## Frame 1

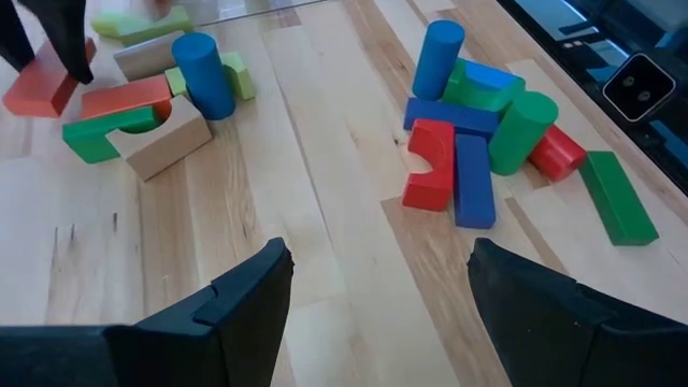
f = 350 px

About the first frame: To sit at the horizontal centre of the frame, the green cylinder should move left.
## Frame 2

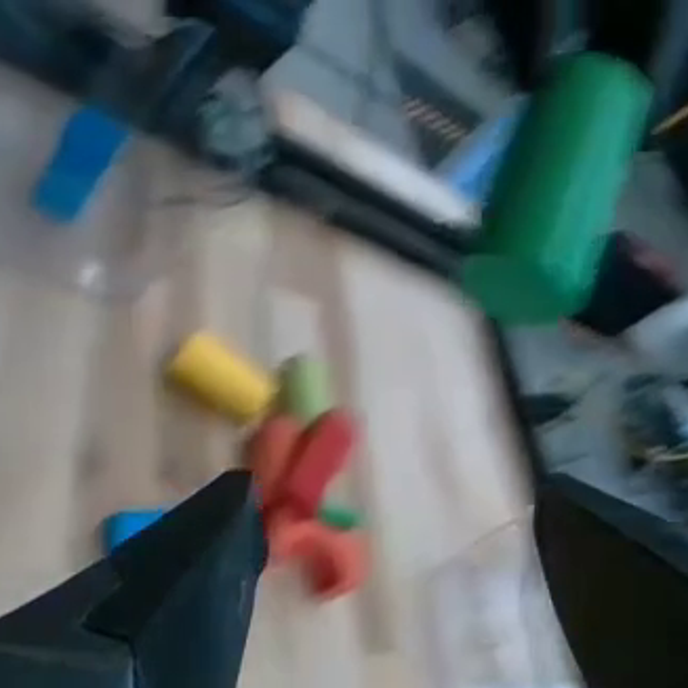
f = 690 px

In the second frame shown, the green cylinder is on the right.
